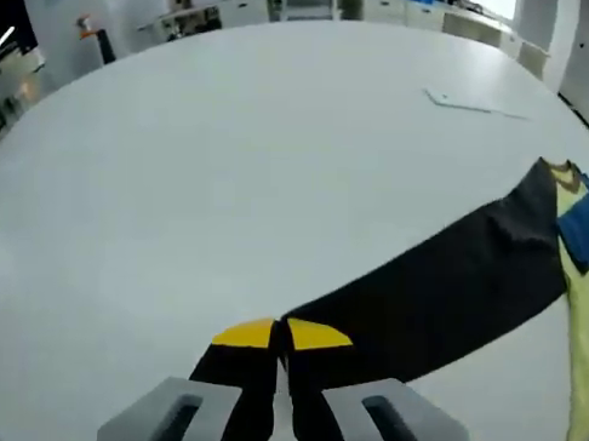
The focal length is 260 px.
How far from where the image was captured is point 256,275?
0.200 m

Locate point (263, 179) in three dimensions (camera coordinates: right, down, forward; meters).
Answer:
(-0.031, -0.041, 0.257)

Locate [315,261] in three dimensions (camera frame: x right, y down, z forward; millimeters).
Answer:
(17, 32, 205)

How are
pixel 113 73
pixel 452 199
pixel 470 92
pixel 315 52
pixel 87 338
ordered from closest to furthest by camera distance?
pixel 87 338 < pixel 452 199 < pixel 470 92 < pixel 315 52 < pixel 113 73

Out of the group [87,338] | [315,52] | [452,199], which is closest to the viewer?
[87,338]

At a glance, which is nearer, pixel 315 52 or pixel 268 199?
pixel 268 199

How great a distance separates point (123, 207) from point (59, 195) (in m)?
0.165

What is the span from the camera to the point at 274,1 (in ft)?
4.882

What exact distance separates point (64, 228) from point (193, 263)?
0.212m

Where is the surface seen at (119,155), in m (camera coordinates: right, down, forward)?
(-0.254, -0.093, 0.304)

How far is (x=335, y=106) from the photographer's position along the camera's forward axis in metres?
0.332

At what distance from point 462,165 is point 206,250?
0.981ft

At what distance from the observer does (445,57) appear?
48.6cm

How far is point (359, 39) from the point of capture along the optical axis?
0.530 meters

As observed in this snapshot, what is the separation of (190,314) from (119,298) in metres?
0.077

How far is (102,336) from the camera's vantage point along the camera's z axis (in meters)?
0.165

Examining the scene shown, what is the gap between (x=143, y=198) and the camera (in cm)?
25.3

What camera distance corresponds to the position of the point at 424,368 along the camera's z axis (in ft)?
0.489

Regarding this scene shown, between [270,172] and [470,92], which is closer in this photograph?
[270,172]

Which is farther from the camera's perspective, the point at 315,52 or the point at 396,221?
the point at 315,52

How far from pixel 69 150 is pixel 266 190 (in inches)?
16.72

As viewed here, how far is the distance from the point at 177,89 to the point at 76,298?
0.402 metres

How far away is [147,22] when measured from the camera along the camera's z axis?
146.1 cm
